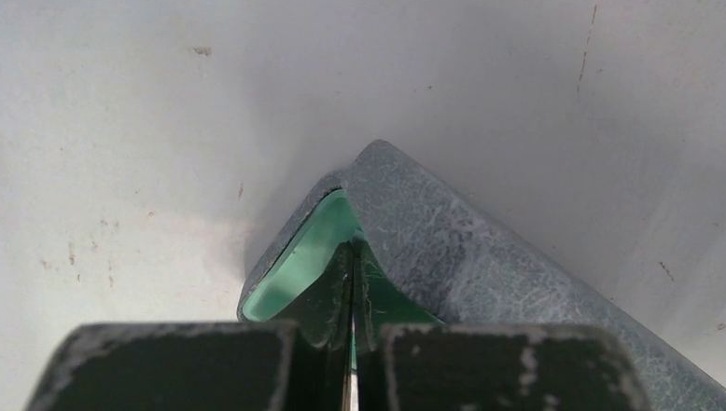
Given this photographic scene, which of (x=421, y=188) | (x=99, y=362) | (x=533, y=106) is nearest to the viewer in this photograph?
(x=99, y=362)

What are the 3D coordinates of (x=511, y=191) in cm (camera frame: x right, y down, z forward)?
(5.6, -0.5, 15.1)

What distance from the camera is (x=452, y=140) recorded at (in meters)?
0.139

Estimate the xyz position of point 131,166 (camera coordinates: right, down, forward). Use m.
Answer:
(-0.076, -0.013, 0.129)

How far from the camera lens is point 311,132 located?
13.2 cm

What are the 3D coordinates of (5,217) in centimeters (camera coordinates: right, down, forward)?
(-12.0, 0.4, 13.2)

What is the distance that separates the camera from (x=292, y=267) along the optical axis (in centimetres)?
14.9

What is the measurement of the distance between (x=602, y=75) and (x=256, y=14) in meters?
0.114

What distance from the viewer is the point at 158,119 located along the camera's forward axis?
12.4cm

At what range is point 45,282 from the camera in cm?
14.5

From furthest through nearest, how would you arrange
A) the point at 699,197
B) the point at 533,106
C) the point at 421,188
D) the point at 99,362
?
the point at 699,197, the point at 533,106, the point at 421,188, the point at 99,362

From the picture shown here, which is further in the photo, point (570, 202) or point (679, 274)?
point (679, 274)

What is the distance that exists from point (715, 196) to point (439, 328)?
0.190 m

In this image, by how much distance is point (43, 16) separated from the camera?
108mm

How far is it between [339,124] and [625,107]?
0.101 metres

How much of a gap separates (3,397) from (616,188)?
10.50 inches

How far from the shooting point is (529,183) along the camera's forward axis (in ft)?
0.494

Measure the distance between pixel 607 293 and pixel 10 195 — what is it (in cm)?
23.6

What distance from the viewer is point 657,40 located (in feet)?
0.434

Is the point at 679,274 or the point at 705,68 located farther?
the point at 679,274

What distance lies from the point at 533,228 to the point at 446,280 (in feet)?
0.258

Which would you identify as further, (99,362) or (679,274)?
(679,274)

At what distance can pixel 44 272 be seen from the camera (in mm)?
143
